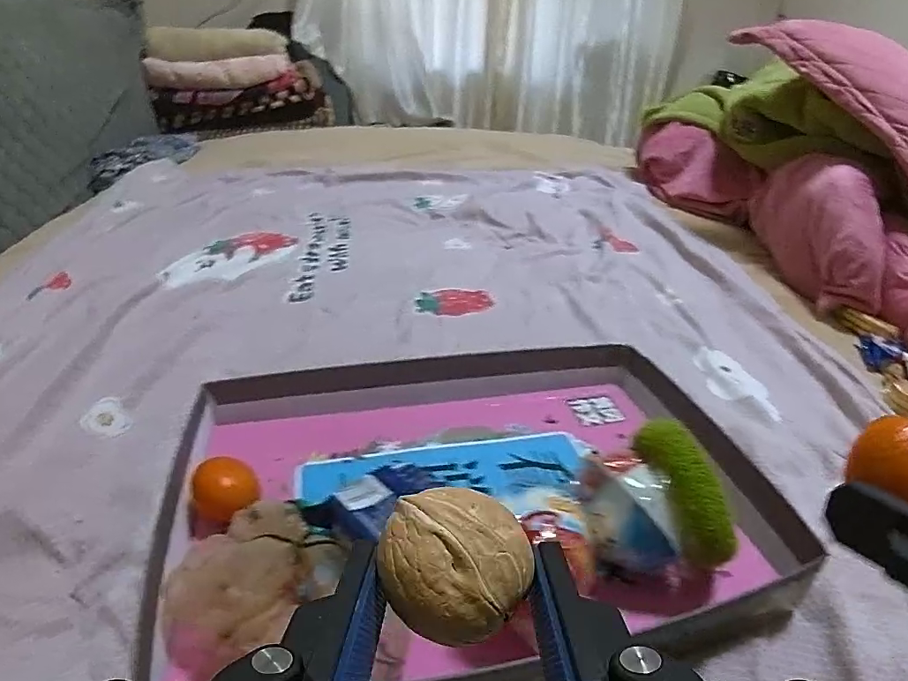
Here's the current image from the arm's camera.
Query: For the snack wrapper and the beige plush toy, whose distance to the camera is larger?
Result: the snack wrapper
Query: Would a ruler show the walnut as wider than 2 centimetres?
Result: yes
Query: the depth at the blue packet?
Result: 24.5 centimetres
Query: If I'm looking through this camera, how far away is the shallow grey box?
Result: 24.5 centimetres
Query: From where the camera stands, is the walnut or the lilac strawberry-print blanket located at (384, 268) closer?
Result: the walnut
